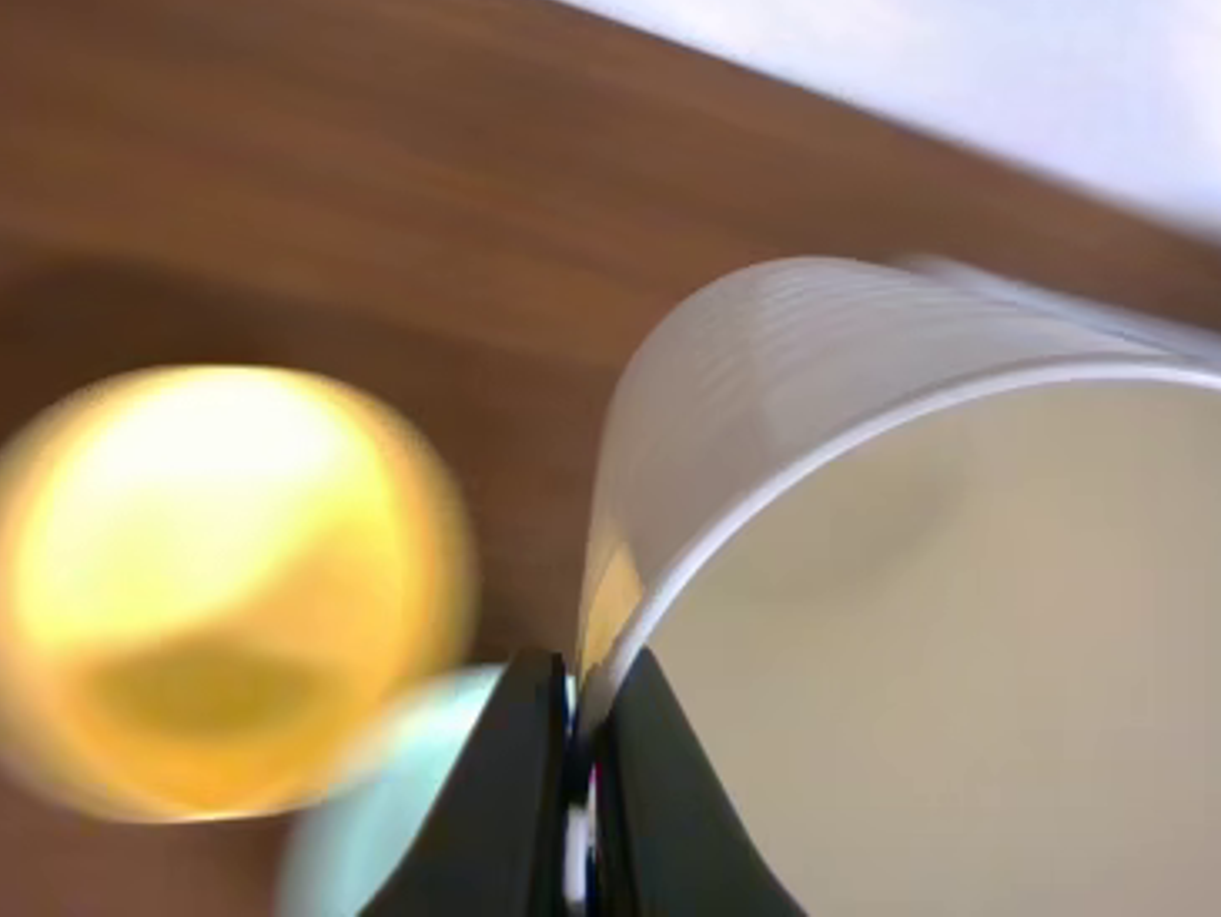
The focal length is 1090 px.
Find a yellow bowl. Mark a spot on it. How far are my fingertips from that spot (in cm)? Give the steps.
Where the fingertips would meet: pixel (582, 702), depth ≈ 9.5 cm
Yellow bowl: pixel (205, 570), depth ≈ 33.6 cm
Ahead = object depth - fingertip depth = 33.6 - 9.5 = 24.1 cm
Right of the fingertips ≈ -11.9 cm
Down from the fingertips ≈ 4.5 cm
Straight-line distance = √(ahead² + right² + down²) = √(24.1² + (-11.9)² + 4.5²) = 27.3 cm
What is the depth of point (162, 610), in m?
0.327
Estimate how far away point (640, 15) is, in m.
0.446
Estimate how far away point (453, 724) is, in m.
0.325
